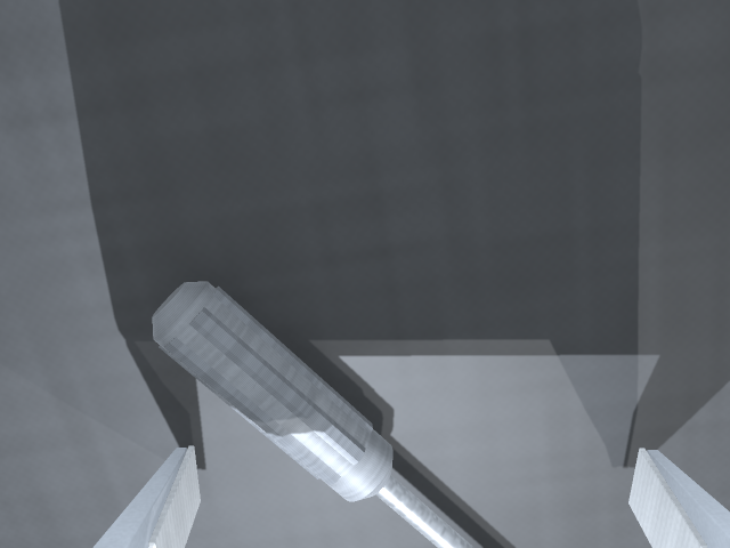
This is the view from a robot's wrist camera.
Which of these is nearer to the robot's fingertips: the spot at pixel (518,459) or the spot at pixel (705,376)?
The spot at pixel (518,459).
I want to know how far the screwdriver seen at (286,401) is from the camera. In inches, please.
4.8 inches.
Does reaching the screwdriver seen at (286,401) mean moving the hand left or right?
Left.
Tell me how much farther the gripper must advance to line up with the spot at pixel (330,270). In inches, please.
0.3 inches.
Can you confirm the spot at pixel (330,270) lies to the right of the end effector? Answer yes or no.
No.
